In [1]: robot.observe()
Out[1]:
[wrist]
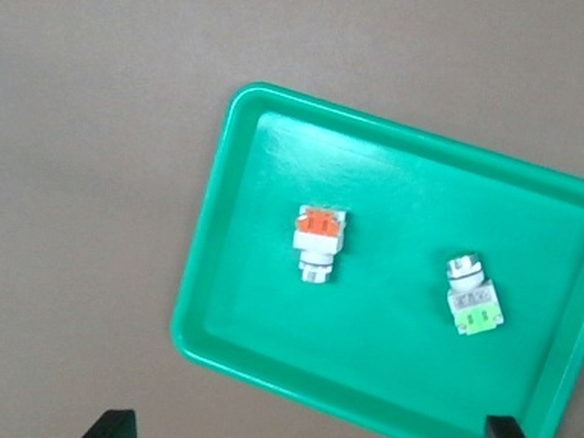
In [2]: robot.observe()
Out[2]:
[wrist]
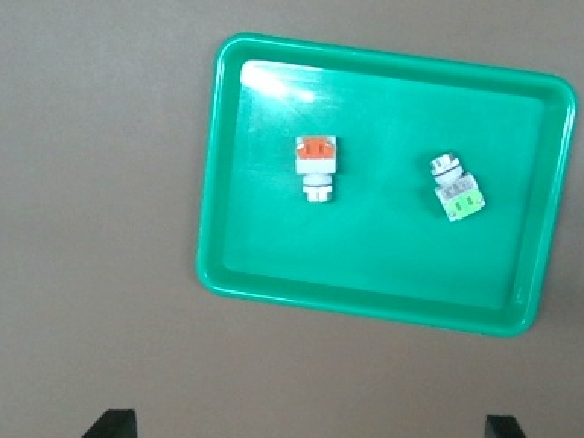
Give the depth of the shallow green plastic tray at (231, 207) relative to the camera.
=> 604 millimetres
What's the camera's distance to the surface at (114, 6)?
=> 587 millimetres
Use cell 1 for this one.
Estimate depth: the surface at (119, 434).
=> 142 millimetres
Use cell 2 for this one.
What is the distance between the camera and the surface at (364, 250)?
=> 593 millimetres
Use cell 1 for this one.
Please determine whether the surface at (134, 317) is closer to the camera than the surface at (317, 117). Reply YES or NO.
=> NO
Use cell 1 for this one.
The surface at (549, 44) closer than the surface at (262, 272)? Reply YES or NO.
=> YES
